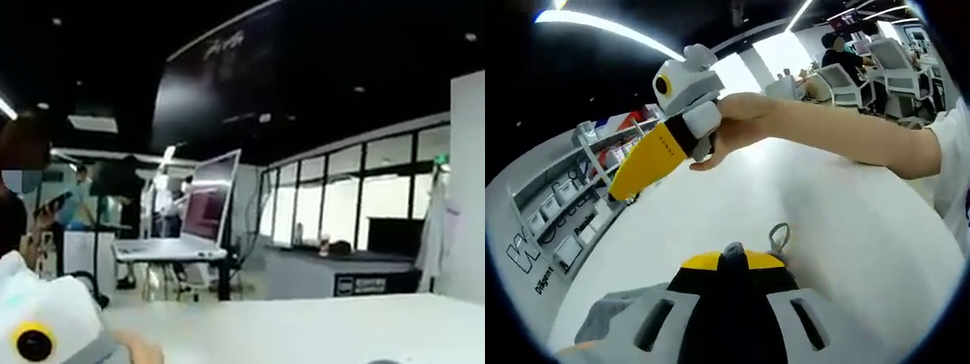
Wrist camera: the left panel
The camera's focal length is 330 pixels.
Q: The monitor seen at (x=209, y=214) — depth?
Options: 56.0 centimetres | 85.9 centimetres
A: 85.9 centimetres
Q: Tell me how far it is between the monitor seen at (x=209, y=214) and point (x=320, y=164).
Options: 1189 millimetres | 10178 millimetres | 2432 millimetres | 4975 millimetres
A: 4975 millimetres
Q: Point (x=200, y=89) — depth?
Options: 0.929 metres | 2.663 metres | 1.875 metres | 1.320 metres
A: 0.929 metres
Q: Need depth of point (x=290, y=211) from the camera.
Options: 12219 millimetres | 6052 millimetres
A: 6052 millimetres
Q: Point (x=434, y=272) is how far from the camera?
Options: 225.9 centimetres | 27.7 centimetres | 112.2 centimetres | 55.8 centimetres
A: 225.9 centimetres
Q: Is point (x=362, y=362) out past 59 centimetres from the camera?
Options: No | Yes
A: No
